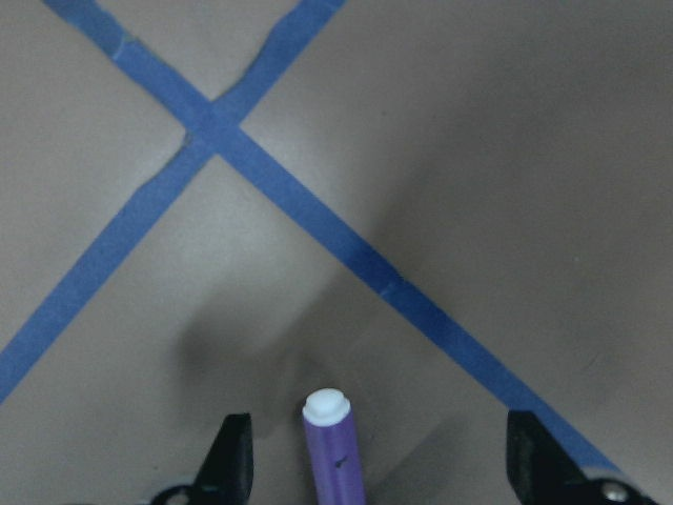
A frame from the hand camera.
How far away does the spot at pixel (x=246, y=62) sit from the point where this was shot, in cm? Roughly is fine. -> It's roughly 14 cm from the lens.
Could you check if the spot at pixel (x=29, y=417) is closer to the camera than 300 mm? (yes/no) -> Yes.
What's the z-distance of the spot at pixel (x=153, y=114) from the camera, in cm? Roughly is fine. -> The spot at pixel (x=153, y=114) sits about 14 cm away.
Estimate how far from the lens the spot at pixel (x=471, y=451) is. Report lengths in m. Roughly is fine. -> About 0.17 m.
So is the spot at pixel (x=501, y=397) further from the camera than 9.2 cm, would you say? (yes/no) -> Yes.
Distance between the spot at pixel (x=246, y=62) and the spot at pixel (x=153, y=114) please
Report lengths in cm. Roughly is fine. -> Looks like 3 cm.
